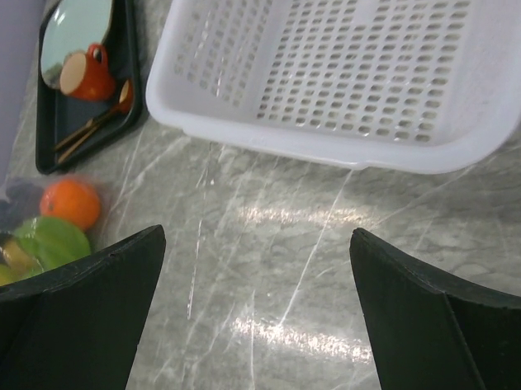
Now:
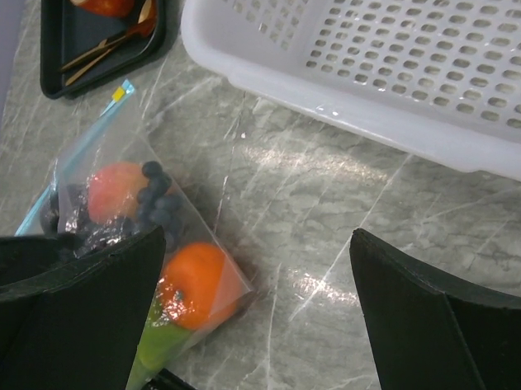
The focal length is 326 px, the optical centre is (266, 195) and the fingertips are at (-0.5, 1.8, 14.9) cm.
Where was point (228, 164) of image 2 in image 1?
[201, 208]
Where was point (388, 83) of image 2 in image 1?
[321, 121]
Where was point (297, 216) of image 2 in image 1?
[264, 244]
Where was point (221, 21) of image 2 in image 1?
[179, 90]
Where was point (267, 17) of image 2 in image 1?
[217, 83]
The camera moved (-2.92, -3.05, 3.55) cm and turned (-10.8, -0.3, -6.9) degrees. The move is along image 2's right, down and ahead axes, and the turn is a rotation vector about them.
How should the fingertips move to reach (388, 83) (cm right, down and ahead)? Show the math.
Same point in image 1: (321, 121)
Lens distortion: small
Corrected for the turn = (321, 121) rotated by (10.8, 0.3, 6.9) degrees = (339, 61)
Parallax in x = 339 - 388 = -49 px
Pixels from centre = 339 - 266 = 73 px
Depth = (focal length * move right - pixels from centre * move ahead) / parallax = (326 * (-2.92) - 73 * 3.55) / (-49) = (-951.92 - 259.15) / (-49) = -1211.07 / (-49) = 24.7 cm
Right of the camera = (x - centre x) * depth / focal length = (388 - 266) * 24.7 / 326 = 9.2 cm
Down from the camera = (y - centre y) * depth / focal length = (83 - 195) * 24.7 / 326 = -8.5 cm
From the fingertips = (right, down, depth) - fingertips = (9.2, -8.5, 24.7) - (-0.5, 1.8, 14.9) = (9.7, -10.3, 9.8) cm
If I closed now, would that point be between the fingertips? no
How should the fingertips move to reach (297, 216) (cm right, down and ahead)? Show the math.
Same point in image 1: (264, 244)
Lens distortion: small
Corrected for the turn = (264, 244) rotated by (10.8, 0.3, 6.9) degrees = (264, 182)
Parallax in y = 182 - 216 = -34 px
Pixels from centre = 182 - 195 = -13 px
Depth = (focal length * move down - pixels from centre * move ahead) / parallax = (326 * (-3.05) - (-13) * 3.55) / (-34) = (-994.3 - (-46.15)) / (-34) = -948.15 / (-34) = 27.9 cm
Right of the camera = (x - centre x) * depth / focal length = (297 - 266) * 27.9 / 326 = 2.7 cm
Down from the camera = (y - centre y) * depth / focal length = (216 - 195) * 27.9 / 326 = 1.8 cm
From the fingertips = (right, down, depth) - fingertips = (2.7, 1.8, 27.9) - (-0.5, 1.8, 14.9) = (3.2, 0.0, 13.0) cm
If I closed now, would that point be between the fingertips? no
